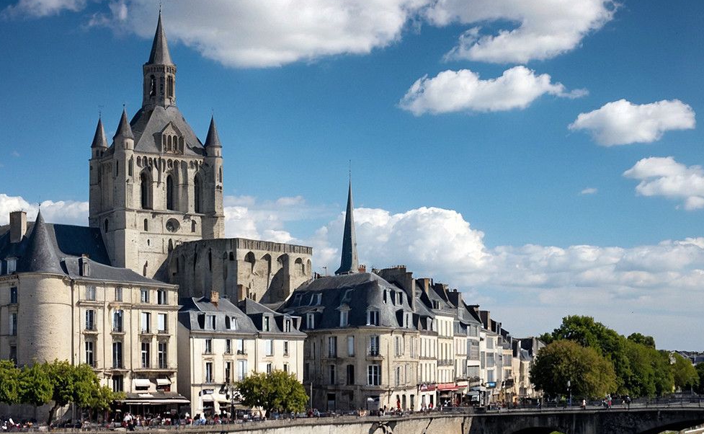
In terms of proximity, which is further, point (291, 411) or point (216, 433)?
point (291, 411)

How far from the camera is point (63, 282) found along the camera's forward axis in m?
74.3

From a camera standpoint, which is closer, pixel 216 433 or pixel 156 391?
pixel 216 433

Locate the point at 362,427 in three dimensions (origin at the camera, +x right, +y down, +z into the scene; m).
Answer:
(0.59, 12.49, 73.70)

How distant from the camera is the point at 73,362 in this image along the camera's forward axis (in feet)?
241

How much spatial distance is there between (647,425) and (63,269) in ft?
123

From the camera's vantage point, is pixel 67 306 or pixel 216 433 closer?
pixel 216 433

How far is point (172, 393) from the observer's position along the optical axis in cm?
7742

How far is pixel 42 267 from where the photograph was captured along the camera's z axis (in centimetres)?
7347

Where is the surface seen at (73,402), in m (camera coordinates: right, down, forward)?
(-15.35, 10.24, 68.26)

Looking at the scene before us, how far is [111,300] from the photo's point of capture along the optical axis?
76.5m

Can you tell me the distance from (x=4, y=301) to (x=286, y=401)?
59.8 feet

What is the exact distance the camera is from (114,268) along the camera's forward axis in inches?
3107

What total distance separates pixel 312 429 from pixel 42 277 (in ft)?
60.7

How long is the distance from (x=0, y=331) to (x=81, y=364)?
792cm

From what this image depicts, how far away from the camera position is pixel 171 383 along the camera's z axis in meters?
78.2

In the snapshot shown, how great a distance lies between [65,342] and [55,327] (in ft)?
3.68

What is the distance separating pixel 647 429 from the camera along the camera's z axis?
7863 cm

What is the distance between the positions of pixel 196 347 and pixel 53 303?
412 inches

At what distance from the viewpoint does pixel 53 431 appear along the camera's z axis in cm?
5757

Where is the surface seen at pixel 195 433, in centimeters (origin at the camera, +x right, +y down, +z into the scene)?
(-782, 1084, 6203)
